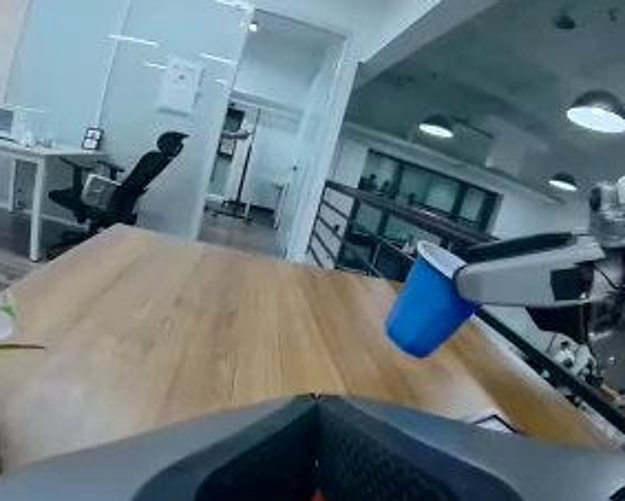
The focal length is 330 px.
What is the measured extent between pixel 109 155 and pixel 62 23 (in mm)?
1414

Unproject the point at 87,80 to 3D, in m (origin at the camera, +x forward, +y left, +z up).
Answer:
(2.524, 2.086, 1.565)

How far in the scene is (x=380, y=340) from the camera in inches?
24.90

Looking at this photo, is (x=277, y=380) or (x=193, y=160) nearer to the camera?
(x=277, y=380)

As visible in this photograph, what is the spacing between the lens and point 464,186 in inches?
195.87

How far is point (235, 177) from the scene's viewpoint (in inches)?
210.49

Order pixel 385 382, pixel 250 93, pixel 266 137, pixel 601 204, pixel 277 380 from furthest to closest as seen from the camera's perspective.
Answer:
pixel 266 137 > pixel 250 93 > pixel 385 382 > pixel 277 380 > pixel 601 204

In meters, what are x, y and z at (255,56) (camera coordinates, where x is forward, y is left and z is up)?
(3.584, 0.681, 2.313)

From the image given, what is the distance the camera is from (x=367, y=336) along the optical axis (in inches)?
25.15

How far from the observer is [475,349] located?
0.696 m

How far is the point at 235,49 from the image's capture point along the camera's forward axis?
2.705m

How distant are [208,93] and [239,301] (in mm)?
2741

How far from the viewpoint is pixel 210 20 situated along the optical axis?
2.593 meters

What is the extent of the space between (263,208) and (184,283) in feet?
15.531

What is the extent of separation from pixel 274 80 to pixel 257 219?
2.180 meters

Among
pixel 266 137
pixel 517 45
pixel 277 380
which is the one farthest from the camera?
pixel 266 137

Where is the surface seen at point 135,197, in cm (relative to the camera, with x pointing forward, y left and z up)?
(224.8, 129.0, 38.2)

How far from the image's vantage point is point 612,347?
0.585ft

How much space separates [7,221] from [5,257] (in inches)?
33.75

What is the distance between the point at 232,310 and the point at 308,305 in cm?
17.2

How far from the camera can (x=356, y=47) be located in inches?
112.43

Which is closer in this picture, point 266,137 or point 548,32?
point 548,32

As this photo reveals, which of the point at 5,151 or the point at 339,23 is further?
the point at 339,23
